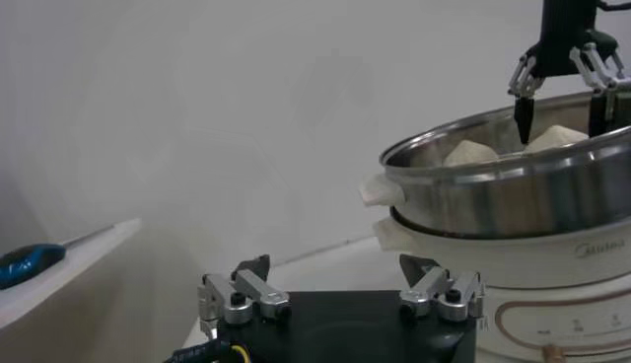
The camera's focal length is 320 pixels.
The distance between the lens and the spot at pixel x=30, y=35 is 61.7 centimetres.
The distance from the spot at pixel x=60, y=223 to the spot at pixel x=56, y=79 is 30.0 centimetres.
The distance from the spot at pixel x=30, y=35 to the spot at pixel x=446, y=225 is 81.1 centimetres.
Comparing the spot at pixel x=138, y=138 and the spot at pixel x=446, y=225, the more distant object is the spot at pixel x=138, y=138.
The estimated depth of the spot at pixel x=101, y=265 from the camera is 71.7 centimetres.
